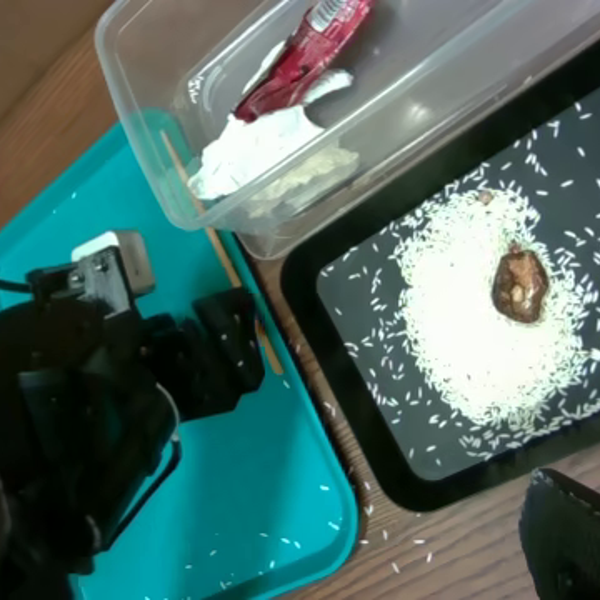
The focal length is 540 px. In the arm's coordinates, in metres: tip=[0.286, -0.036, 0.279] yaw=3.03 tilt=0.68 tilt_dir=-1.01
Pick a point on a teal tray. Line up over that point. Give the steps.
Teal tray: pixel (244, 530)
Where the gripper would land: (462, 389)
Offset right in the picture ≈ -0.159 m
Offset up in the picture ≈ -0.113 m
Picture right, in the arm's axes = (cos(yaw), sin(yaw)) = (cos(3.03), sin(3.03)) = (-0.994, 0.111)
Picture up, in the arm's axes = (-sin(yaw), cos(yaw)) = (-0.111, -0.994)
Move = offset right * picture right + offset up * picture up = -0.159 * (-0.994, 0.111) + (-0.113) * (-0.111, -0.994) = (0.171, 0.095) m
New position = tip + move = (0.286, -0.036) + (0.171, 0.095) = (0.457, 0.059) m
Length of the move = sqrt(0.171^2 + 0.095^2) = 0.196 m
Lined up to begin with (within 0.02 m)? 0.196 >= 0.02, so no
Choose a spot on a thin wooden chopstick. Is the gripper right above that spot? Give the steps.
Thin wooden chopstick: pixel (222, 252)
Where the gripper would land: (462, 389)
Offset right in the picture ≈ -0.178 m
Offset up in the picture ≈ 0.101 m
Picture right, in the arm's axes = (cos(yaw), sin(yaw)) = (cos(3.03), sin(3.03)) = (-0.994, 0.111)
Picture up, in the arm's axes = (-sin(yaw), cos(yaw)) = (-0.111, -0.994)
Move = offset right * picture right + offset up * picture up = -0.178 * (-0.994, 0.111) + 0.101 * (-0.111, -0.994) = (0.166, -0.120) m
New position = tip + move = (0.286, -0.036) + (0.166, -0.120) = (0.452, -0.156) m
Length of the move = sqrt(0.166^2 + (-0.120)^2) = 0.205 m
Lined up (within 0.02 m)? 0.205 >= 0.02, so no
